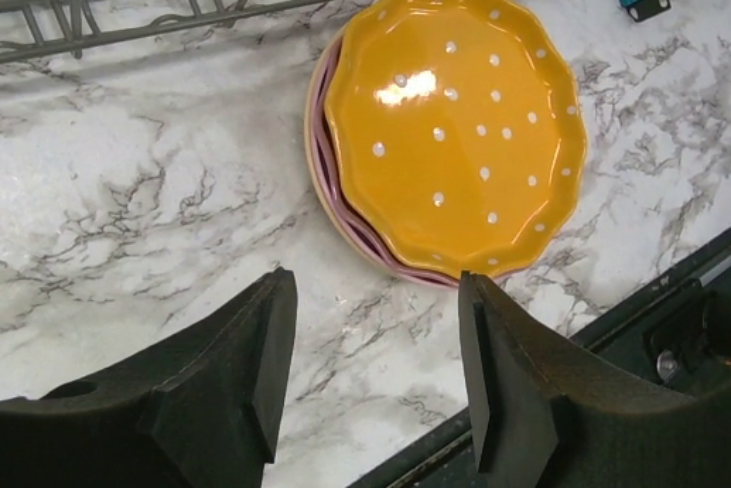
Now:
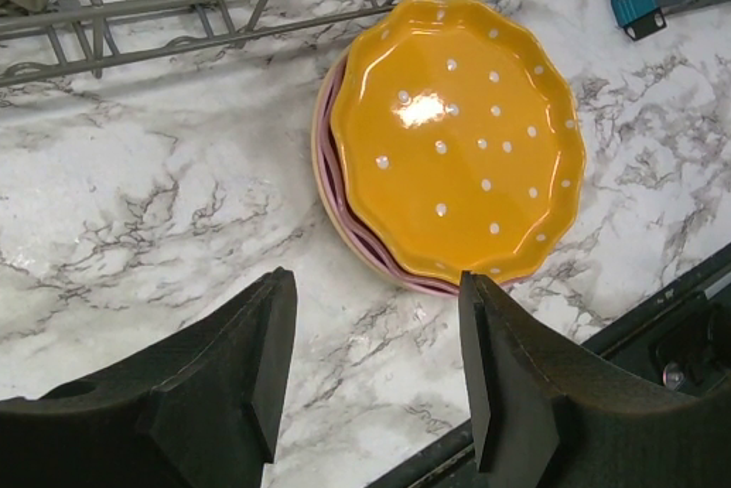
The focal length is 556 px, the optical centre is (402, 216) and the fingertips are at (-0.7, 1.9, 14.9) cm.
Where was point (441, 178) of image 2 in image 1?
[439, 167]
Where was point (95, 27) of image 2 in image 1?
[73, 4]
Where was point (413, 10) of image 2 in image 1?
out of view
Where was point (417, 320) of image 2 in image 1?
[412, 310]
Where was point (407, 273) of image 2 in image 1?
[403, 265]
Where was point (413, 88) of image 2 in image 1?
[411, 72]
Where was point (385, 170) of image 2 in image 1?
[381, 158]
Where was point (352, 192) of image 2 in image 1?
[347, 182]
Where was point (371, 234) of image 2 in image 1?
[366, 224]
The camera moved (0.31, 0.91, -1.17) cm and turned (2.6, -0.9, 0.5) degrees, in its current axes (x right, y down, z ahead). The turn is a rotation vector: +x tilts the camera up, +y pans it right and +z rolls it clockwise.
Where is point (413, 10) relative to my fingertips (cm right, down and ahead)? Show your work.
Same point in image 1: out of view, so can't triangulate
Estimated depth ≈ 35.9 cm
Right of the camera = (x − centre x) × depth ÷ focal length = (413 − 402) × 35.9 ÷ 556 = 0.7 cm
Down from the camera = (y − centre y) × depth ÷ focal length = (10 − 216) × 35.9 ÷ 556 = -13.3 cm
Offset = (right, down, depth) − fingertips = (0.7, -13.3, 35.9) − (-0.7, 1.9, 14.9) = (1.4, -15.2, 21.0) cm
Would the fingertips close on that exact spot? no
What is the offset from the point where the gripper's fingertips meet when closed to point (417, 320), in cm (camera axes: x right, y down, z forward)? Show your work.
Same point in image 1: (412, 310)
Lens distortion: small
Without the rotation = (412, 310) rotated by (-2.6, 0.9, -0.5) degrees = (422, 336)
Disparity in y = 336 − 320 = 16 px
Pixels from centre = 336 − 216 = 120 px
Depth = (focal length × move down − pixels from centre × move ahead) ÷ disparity = (556 × 0.91 − 120 × (-1.17)) ÷ 16 = (505.96 − (-140.4)) ÷ 16 = 646.36 ÷ 16 = 40.4 cm
Right of the camera = (x − centre x) × depth ÷ focal length = (417 − 402) × 40.4 ÷ 556 = 1.1 cm
Down from the camera = (y − centre y) × depth ÷ focal length = (320 − 216) × 40.4 ÷ 556 = 7.6 cm
Offset = (right, down, depth) − fingertips = (1.1, 7.6, 40.4) − (-0.7, 1.9, 14.9) = (1.8, 5.7, 25.5) cm
Would the fingertips close on that exact spot? no
